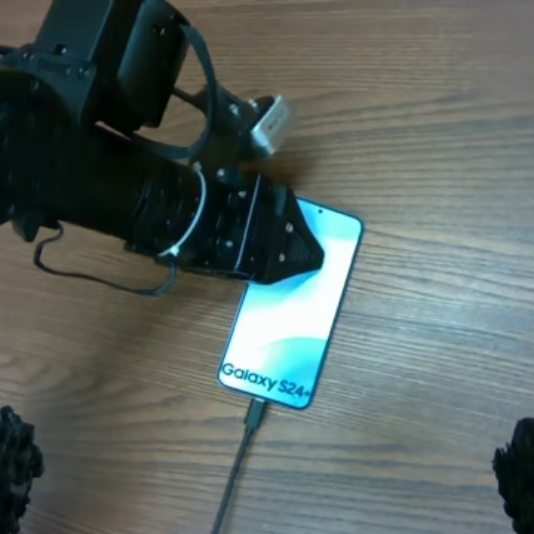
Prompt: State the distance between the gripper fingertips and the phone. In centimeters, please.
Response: 29.5

